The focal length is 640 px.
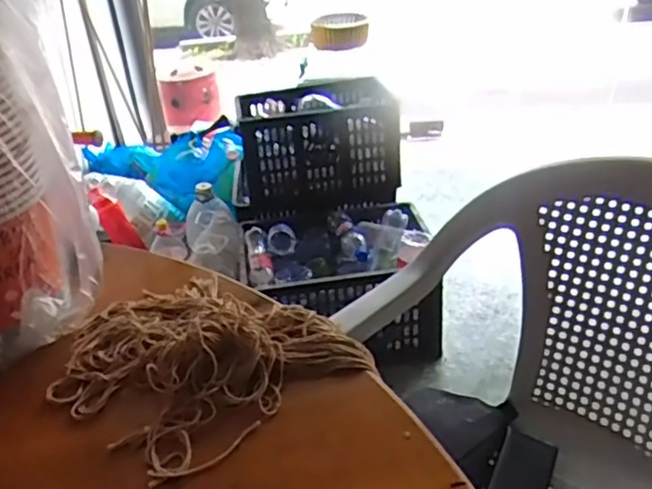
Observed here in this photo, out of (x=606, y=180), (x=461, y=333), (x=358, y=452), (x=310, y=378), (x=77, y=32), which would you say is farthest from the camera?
(x=77, y=32)

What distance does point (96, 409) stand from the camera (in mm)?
510

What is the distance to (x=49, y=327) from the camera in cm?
57.2

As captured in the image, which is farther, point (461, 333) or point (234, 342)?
point (461, 333)

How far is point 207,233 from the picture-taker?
5.866ft

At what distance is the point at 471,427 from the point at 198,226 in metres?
1.085

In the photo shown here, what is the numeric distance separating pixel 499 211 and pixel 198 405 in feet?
1.830

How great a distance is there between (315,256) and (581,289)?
929 millimetres

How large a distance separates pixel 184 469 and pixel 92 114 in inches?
90.12

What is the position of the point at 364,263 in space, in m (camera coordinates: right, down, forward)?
(0.097, 0.048, 1.615)

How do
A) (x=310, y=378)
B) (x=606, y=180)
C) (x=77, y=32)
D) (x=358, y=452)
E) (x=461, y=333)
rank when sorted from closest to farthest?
(x=358, y=452) → (x=310, y=378) → (x=606, y=180) → (x=461, y=333) → (x=77, y=32)

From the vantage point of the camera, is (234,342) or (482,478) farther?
(482,478)

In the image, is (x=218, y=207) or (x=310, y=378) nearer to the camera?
(x=310, y=378)

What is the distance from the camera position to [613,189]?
32.55 inches

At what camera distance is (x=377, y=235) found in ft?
5.376

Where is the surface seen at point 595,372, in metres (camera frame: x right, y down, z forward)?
(0.376, 0.178, 0.908)

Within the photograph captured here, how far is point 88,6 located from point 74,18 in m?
0.122

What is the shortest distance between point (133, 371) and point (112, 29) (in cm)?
227.1

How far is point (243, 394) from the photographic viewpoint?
508 millimetres

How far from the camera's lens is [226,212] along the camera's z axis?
1.771m

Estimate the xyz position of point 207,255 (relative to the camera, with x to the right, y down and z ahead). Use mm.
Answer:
(-305, 27, 1626)

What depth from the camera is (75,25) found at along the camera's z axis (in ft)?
7.517

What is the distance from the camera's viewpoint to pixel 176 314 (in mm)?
603
